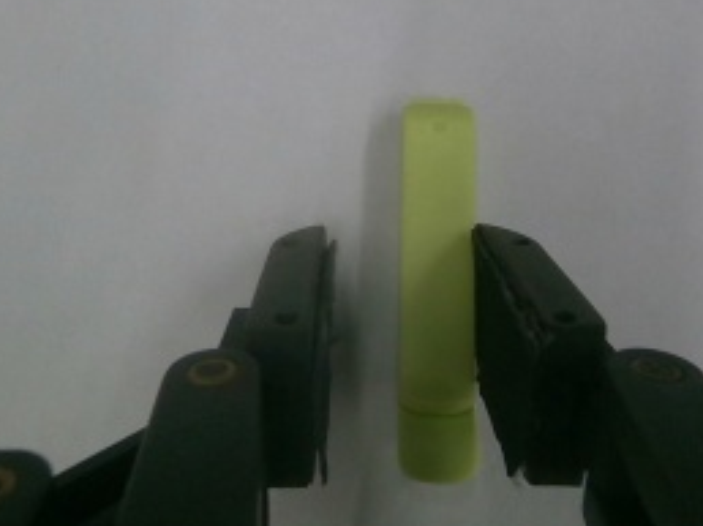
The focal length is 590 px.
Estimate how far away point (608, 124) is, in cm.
11.8
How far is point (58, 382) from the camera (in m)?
0.103
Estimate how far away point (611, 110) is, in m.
0.119
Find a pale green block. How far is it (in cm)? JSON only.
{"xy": [437, 219], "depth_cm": 9.2}
